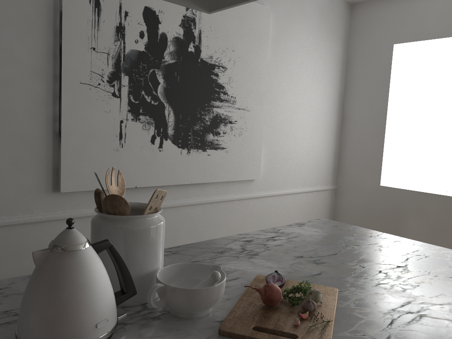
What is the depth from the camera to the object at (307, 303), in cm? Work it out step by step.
Edge pixels: (293, 285), (325, 331)
Physical span across the line of sight: about 12.6 cm
Span in the image = sqrt((325 - 293)^2 + (331 - 285)^2) = 56 px
Focal length: about 390 px
Distance = focal length * physical span / span in the image = 390 * 12.6 / 56 = 87.8 cm
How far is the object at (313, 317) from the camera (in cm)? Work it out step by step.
Edge pixels: (298, 316), (323, 315)
Physical span across the line of sight: about 5.5 cm
Span in the image = sqrt((323 - 298)^2 + (316 - 315)^2) = 25 px
Distance = focal length * physical span / span in the image = 390 * 5.5 / 25 = 85.8 cm
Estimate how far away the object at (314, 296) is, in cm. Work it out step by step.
Edge pixels: (306, 296), (321, 296)
Physical span across the line of sight: about 3.6 cm
Span in the image = 321 - 306 = 15 px
Distance = focal length * physical span / span in the image = 390 * 3.6 / 15 = 93.6 cm
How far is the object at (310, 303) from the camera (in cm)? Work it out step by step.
Edge pixels: (309, 294), (309, 312)
Physical span across the line of sight: about 4.1 cm
Span in the image = 312 - 294 = 18 px
Distance = focal length * physical span / span in the image = 390 * 4.1 / 18 = 88.8 cm
